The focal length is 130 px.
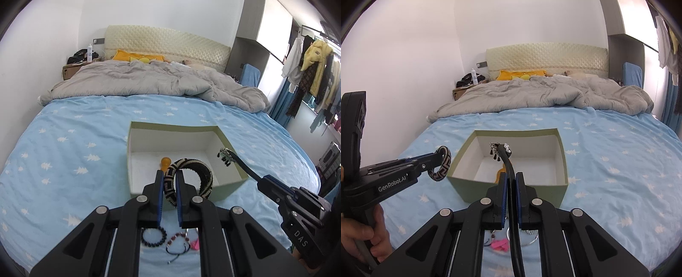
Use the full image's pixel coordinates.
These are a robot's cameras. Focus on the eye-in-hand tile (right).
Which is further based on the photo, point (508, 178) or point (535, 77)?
point (535, 77)

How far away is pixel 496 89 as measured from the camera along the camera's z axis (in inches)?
40.12

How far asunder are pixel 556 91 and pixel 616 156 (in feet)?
1.808

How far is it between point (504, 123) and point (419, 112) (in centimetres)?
104.5

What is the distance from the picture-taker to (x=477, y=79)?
150.8 cm

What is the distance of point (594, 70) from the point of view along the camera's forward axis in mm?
1299

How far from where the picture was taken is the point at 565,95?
64.8 centimetres

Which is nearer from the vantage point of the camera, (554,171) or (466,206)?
(466,206)

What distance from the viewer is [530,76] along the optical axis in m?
1.236

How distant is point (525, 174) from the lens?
0.353 m

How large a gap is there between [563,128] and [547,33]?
5.237 ft

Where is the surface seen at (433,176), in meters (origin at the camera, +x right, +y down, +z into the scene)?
(-0.100, 0.045, 0.148)

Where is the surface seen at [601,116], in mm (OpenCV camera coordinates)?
(470, -134, 548)

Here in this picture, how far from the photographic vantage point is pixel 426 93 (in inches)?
45.53

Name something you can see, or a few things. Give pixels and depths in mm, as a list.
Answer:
- thin black headband [509,170]: 126 mm
- open green box [548,193]: 210 mm

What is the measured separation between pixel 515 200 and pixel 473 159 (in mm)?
287

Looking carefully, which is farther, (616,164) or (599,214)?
(616,164)

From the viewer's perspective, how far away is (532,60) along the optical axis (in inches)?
57.00
